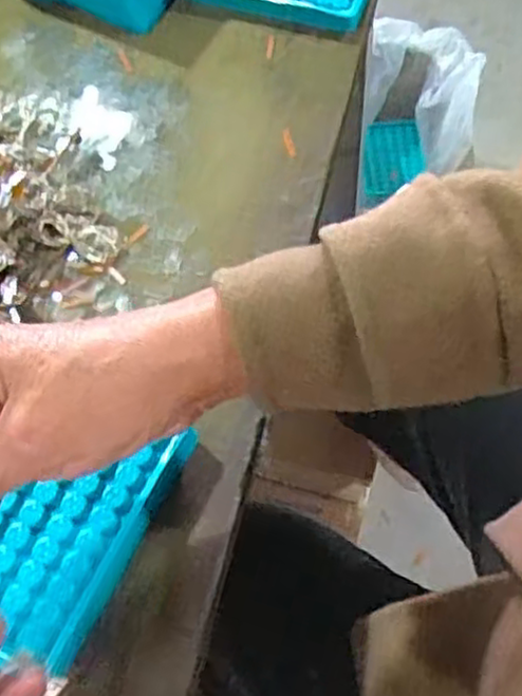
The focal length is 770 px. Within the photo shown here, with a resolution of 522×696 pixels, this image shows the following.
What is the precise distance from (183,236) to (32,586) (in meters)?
0.209

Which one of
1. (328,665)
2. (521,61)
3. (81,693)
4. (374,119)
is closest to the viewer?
(81,693)

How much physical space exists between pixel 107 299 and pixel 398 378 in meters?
0.204

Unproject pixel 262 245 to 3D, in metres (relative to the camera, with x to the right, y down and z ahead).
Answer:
(0.001, -0.061, 0.451)

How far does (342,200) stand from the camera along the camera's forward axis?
77.1 centimetres

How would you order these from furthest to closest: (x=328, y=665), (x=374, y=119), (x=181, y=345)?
1. (x=374, y=119)
2. (x=328, y=665)
3. (x=181, y=345)

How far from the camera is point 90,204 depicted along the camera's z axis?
0.456 metres

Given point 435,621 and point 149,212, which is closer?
point 435,621

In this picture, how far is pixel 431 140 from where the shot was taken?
1.044 meters

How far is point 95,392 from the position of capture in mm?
263

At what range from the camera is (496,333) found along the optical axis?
0.943 ft

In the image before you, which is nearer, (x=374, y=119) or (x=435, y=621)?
(x=435, y=621)

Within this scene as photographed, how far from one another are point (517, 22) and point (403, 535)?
3.434 feet

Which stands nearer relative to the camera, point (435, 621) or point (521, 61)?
point (435, 621)

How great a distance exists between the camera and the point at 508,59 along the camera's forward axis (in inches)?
59.04

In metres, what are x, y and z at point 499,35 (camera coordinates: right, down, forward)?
(0.473, -0.622, 1.484)

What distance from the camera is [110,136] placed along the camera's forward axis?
48.4 cm

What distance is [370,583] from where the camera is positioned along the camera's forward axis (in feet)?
1.759

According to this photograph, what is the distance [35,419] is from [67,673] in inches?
5.50

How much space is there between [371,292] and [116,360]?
9.4 centimetres

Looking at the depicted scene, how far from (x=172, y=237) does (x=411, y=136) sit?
0.768 metres

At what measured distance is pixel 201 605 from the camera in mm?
361

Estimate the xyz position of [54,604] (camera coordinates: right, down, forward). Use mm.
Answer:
(-90, 113, 346)
